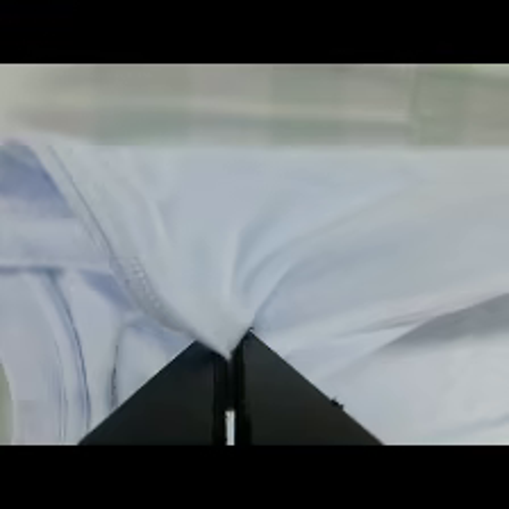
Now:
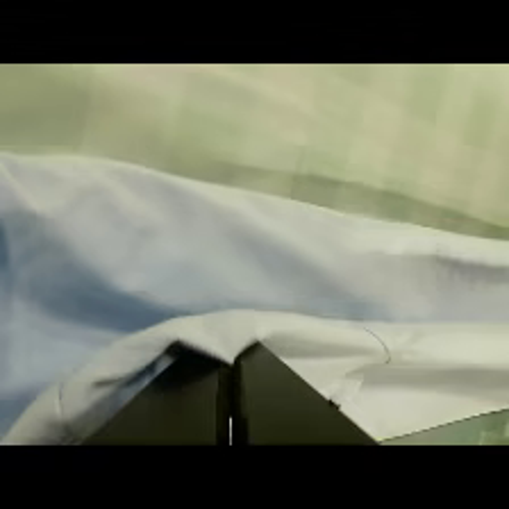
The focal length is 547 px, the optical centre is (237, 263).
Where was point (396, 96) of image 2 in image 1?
out of view
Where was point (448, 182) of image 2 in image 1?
out of view
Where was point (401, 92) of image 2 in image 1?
out of view
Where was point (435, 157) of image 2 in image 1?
out of view
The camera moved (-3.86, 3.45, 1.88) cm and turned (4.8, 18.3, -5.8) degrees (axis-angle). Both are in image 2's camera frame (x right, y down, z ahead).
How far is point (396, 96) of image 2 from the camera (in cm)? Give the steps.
Same point in image 1: out of view, so can't triangulate
Depth ≈ 32.6 cm
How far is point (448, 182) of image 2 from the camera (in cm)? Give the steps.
Same point in image 1: out of view, so can't triangulate
Depth ≈ 38.8 cm
